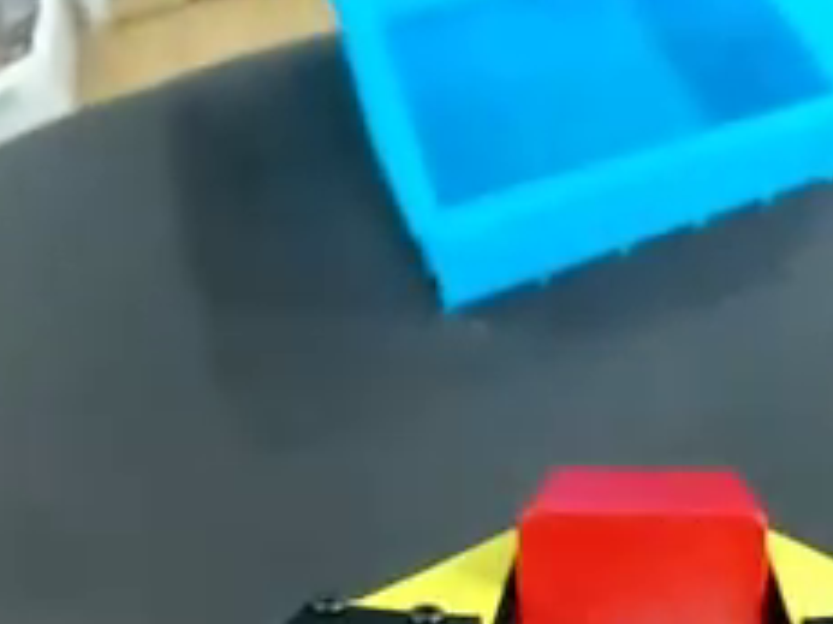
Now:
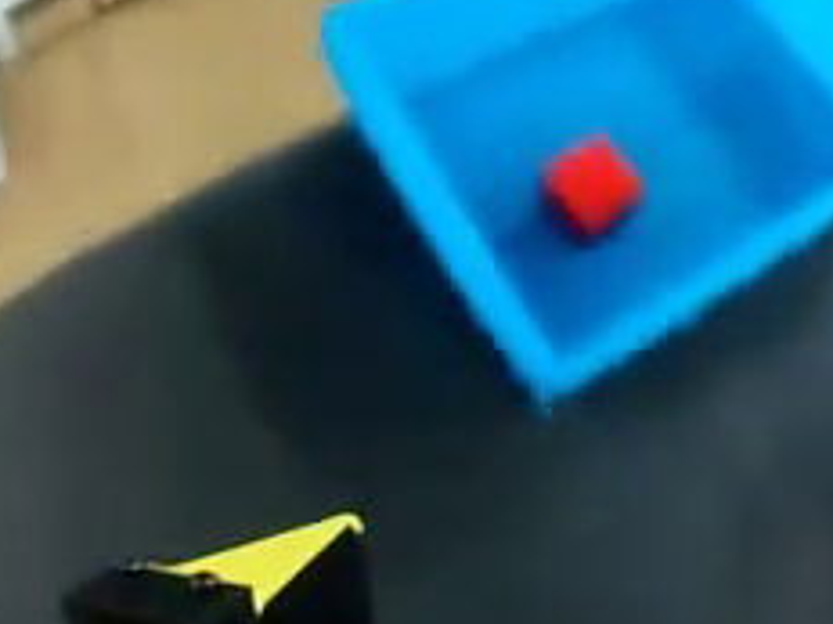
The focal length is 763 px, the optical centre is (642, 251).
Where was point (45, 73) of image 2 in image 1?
[130, 41]
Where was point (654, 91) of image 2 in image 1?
[642, 47]
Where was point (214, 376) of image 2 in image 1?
[160, 231]
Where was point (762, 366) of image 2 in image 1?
[700, 317]
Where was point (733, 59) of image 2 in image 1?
[730, 31]
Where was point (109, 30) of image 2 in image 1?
[199, 14]
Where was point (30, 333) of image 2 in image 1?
[18, 172]
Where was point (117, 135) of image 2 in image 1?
hidden
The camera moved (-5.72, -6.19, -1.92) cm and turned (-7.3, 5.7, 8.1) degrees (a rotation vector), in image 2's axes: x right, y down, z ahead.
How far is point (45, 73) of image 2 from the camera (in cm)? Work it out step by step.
In image 1: (130, 41)
Lens distortion: too large to triangulate
Depth ≈ 101.5 cm
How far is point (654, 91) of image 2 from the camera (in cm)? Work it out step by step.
In image 1: (642, 47)
Lens distortion: small
Corrected for the turn = (642, 47) rotated by (7.3, -5.7, -8.1) degrees = (527, -55)
Parallax in y = -55 - 91 = -146 px
Pixels from centre = -55 - 251 = -306 px
Depth = (focal length · move down - pixels from centre · move ahead) / parallax = (763 · (-6.19) - (-306) · (-1.92)) / (-146) = (-4722.97 - 587.52) / (-146) = -5310.49 / (-146) = 36.4 cm
